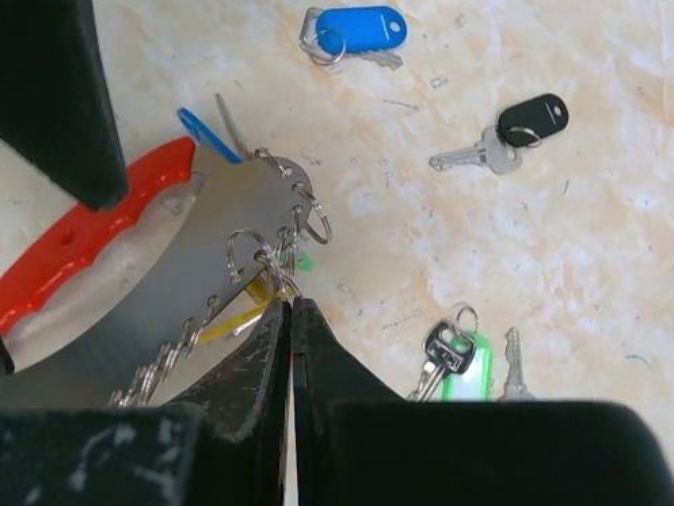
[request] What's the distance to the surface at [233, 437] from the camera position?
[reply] 0.043 m
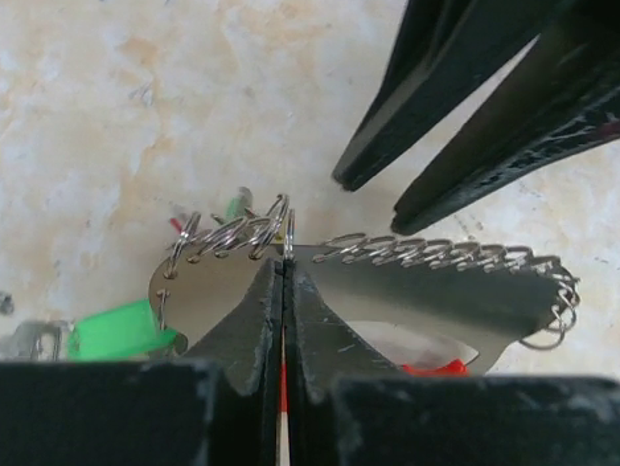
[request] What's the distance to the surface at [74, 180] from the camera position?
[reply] 0.234 m
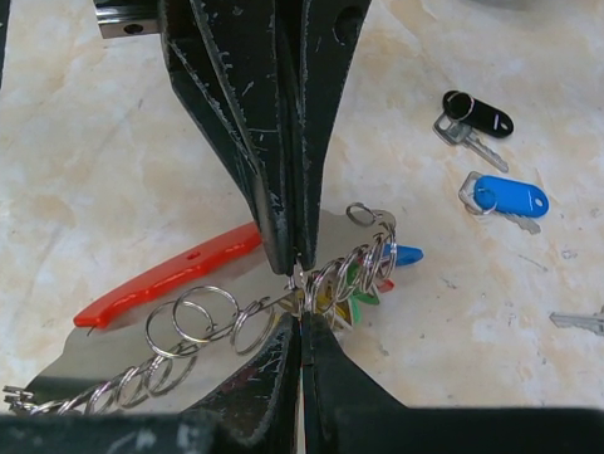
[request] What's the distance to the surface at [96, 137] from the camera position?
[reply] 0.263 m
